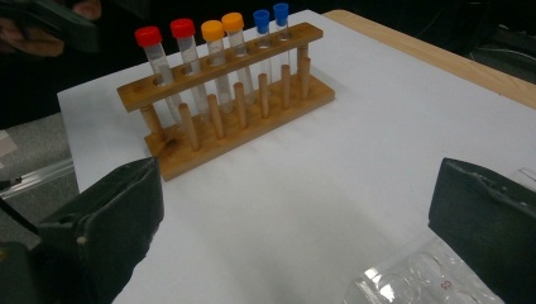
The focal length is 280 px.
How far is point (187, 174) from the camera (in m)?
0.30
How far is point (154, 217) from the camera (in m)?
0.08
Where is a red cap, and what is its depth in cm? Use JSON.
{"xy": [148, 34], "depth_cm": 24.3}
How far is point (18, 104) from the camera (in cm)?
106.0
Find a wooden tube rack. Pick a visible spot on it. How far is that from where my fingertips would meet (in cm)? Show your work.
Where the fingertips would meet: pixel (289, 167), depth ≈ 11.2 cm
Wooden tube rack: pixel (186, 145), depth ≈ 31.0 cm
Ahead = object depth - fingertip depth = 31.0 - 11.2 = 19.8 cm
Right of the fingertips ≈ -10.0 cm
Down from the fingertips ≈ -1.4 cm
Total distance = √(ahead² + right² + down²) = √(19.8² + (-10.0)² + (-1.4)²) = 22.2 cm
